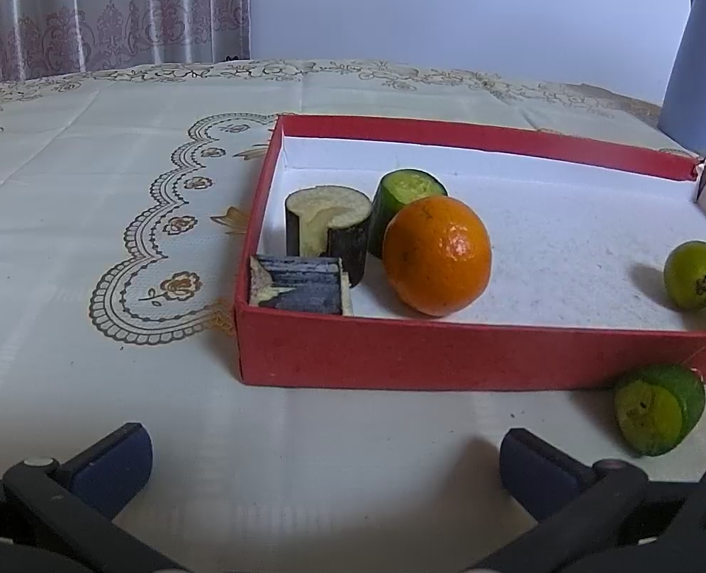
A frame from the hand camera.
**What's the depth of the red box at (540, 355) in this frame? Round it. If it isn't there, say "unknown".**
17 centimetres

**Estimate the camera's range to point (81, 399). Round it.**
16 centimetres

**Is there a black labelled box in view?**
no

